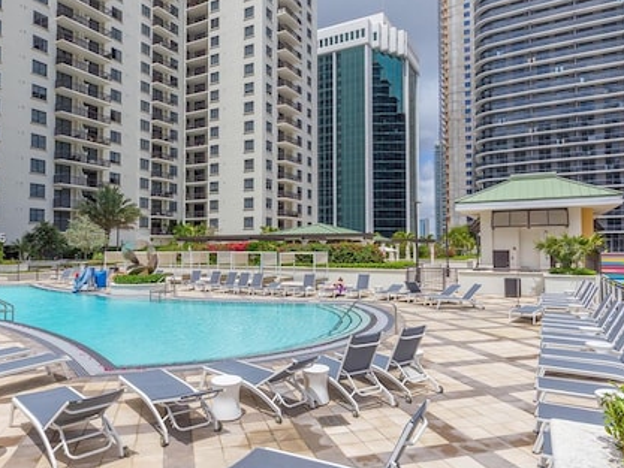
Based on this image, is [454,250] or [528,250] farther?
[454,250]

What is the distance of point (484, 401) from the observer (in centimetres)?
625

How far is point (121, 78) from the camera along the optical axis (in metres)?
47.8

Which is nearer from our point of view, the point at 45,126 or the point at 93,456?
the point at 93,456

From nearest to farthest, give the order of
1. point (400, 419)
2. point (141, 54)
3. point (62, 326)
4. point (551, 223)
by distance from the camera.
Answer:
point (400, 419) → point (62, 326) → point (551, 223) → point (141, 54)

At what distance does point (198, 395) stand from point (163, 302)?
1435 centimetres

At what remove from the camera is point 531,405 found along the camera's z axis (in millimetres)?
6090

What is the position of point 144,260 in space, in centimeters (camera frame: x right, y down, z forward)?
(-914, 147, 2438)

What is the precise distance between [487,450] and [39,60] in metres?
48.8

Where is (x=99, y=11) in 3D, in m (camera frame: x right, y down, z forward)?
(-21.72, -22.70, 45.83)

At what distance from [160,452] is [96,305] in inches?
613

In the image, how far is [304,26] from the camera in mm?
57859

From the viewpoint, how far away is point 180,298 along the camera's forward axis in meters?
19.1

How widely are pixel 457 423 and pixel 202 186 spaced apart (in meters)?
53.2

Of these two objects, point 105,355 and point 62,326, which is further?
point 62,326

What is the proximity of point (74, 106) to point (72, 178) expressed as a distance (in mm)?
7297

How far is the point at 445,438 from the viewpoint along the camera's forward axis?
4.98 metres

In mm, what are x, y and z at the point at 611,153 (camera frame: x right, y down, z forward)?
(47569, -12837, 74947)

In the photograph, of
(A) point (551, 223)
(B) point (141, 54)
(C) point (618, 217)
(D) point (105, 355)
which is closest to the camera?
(D) point (105, 355)

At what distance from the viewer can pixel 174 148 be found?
54.7 metres

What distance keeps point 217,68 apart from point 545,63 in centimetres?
5846

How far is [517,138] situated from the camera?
81.4 metres

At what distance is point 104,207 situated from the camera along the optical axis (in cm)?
4097
